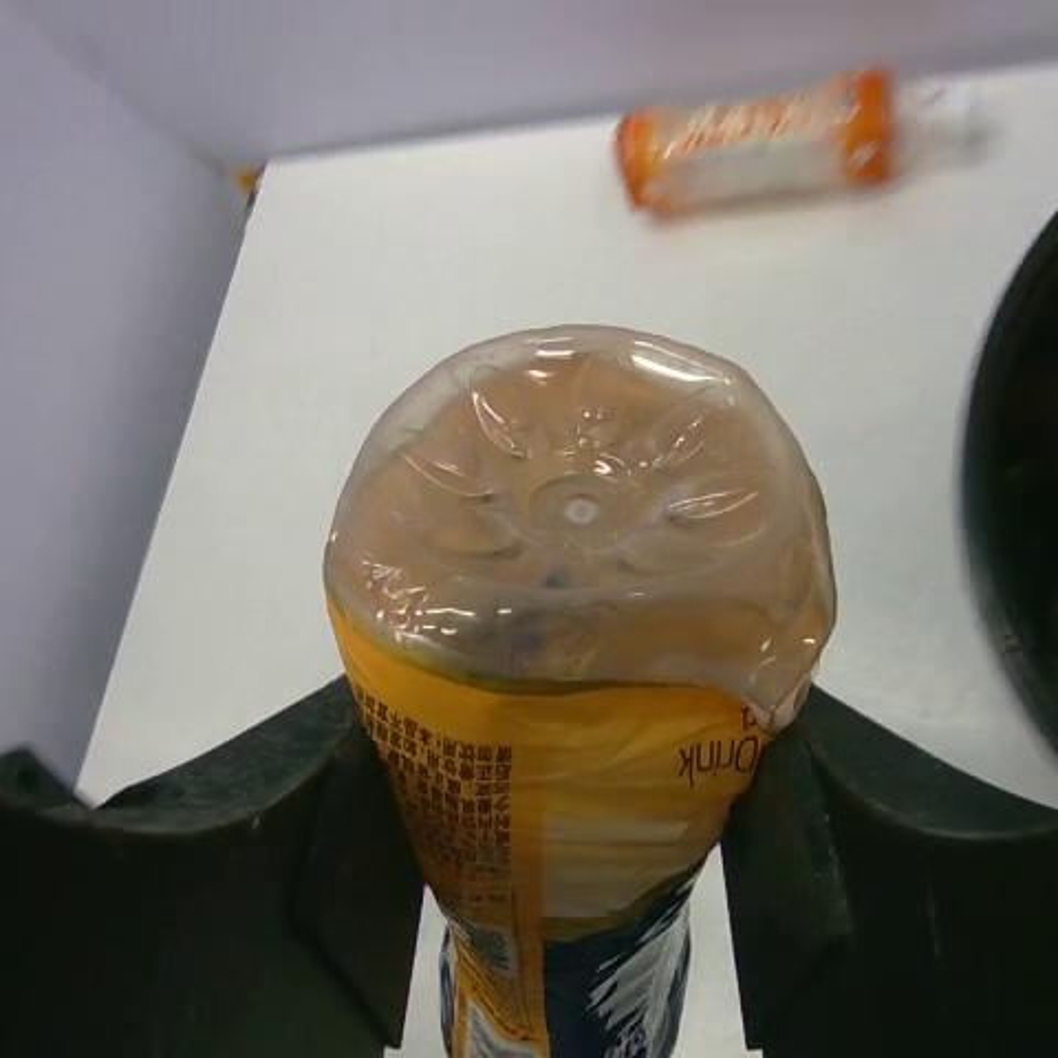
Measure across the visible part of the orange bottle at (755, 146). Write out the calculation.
Actual size ≈ 22.4 cm
Edges: (622, 171), (977, 107)
Size in the image = √((977 − 622)² + (171 − 107)²) = 361 px
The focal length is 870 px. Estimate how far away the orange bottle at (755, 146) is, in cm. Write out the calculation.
Distance = focal length × actual size ÷ size in the image = 870 × 22.4 ÷ 361 = 54.0 cm
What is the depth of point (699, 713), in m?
0.10
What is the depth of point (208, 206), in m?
0.83
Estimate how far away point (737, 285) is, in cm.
57.0
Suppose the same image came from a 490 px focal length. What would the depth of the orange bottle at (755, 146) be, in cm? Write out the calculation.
Distance = focal length × actual size ÷ size in the image = 490 × 22.4 ÷ 361 = 30.4 cm
